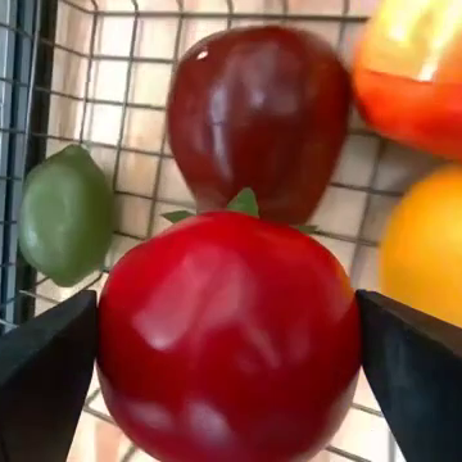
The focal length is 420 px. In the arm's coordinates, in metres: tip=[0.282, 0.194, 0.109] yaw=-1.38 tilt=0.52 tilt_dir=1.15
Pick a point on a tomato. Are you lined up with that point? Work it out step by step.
Tomato: pixel (230, 322)
Going straight down, the gripper lands at: (228, 307)
Error right in the picture: about 0.010 m
Error up in the picture: about 0.003 m
Picture right, in the arm's axes = (cos(yaw), sin(yaw)) = (cos(-1.38), sin(-1.38)) = (0.190, -0.982)
Picture up, in the arm's axes = (-sin(yaw), cos(yaw)) = (0.982, 0.190)
Move = error right * picture right + error up * picture up = 0.010 * (0.190, -0.982) + 0.003 * (0.982, 0.190) = (0.005, -0.009) m
Target = tip + move = (0.282, 0.194) + (0.005, -0.009) = (0.287, 0.185) m
Length of the move = sqrt(0.005^2 + (-0.009)^2) = 0.010 m
Lined up (within 0.02 m)? 0.010 < 0.02, so yes
